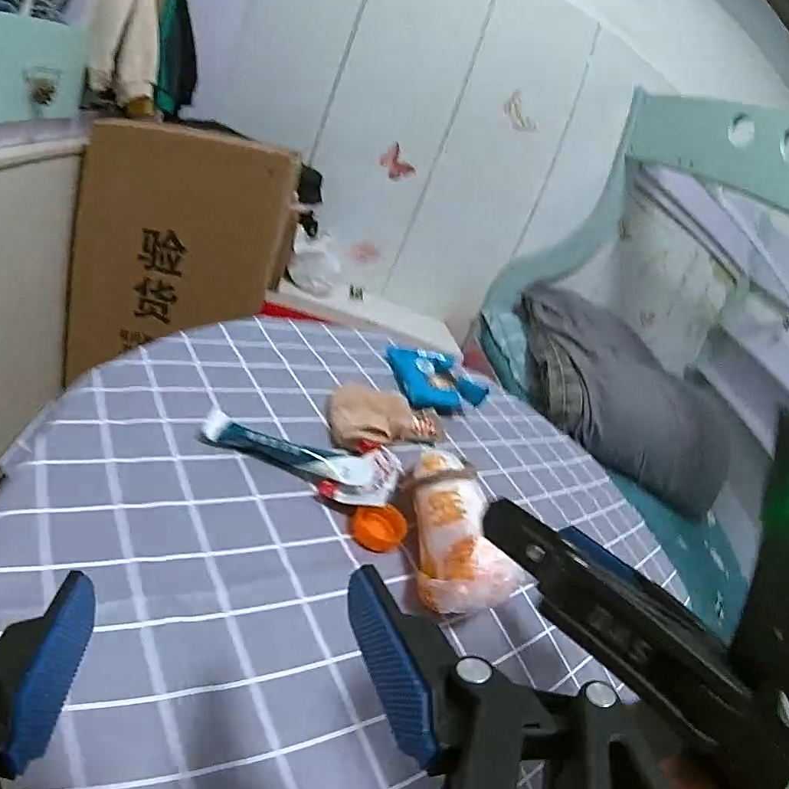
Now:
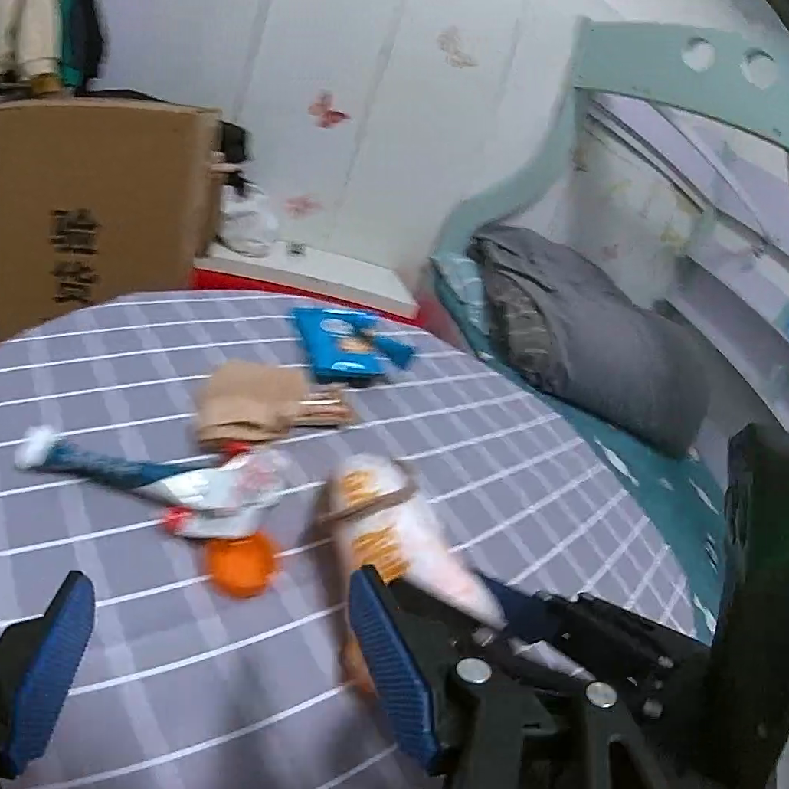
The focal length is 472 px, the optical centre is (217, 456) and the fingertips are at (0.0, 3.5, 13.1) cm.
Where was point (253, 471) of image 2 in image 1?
[378, 464]
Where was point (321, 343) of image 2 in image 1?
[414, 377]
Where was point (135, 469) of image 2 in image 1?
[298, 450]
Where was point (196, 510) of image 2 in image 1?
[343, 485]
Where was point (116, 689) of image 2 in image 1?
[295, 608]
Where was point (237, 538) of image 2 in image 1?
[373, 508]
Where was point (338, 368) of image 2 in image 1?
[428, 398]
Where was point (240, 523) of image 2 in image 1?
[374, 499]
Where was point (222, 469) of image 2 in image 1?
[360, 459]
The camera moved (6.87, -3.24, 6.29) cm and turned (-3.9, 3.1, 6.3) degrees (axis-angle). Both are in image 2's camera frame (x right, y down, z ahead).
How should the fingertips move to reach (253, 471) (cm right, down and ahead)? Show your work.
Match in image 1: (378, 464)
Lens distortion: too large to triangulate
Estimated depth ≈ 22.6 cm
Right of the camera = (x - centre x) · depth / focal length = (253 - 217) · 22.6 / 472 = 1.7 cm
Down from the camera = (y - centre y) · depth / focal length = (471 - 456) · 22.6 / 472 = 0.7 cm
From the fingertips = (right, down, depth) - fingertips = (1.7, 0.7, 22.6) - (0.0, 3.5, 13.1) = (1.7, -2.8, 9.5) cm
Between the fingers? no
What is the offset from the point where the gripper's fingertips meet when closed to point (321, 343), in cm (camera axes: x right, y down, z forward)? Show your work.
Match in image 1: (414, 377)
Lens distortion: too large to triangulate
Estimated depth ≈ 33.6 cm
Right of the camera ≈ 7.7 cm
Down from the camera ≈ -8.3 cm
From the fingertips = (right, down, depth) - fingertips = (7.7, -8.3, 33.6) - (0.0, 3.5, 13.1) = (7.7, -11.8, 20.5) cm
Between the fingers? no
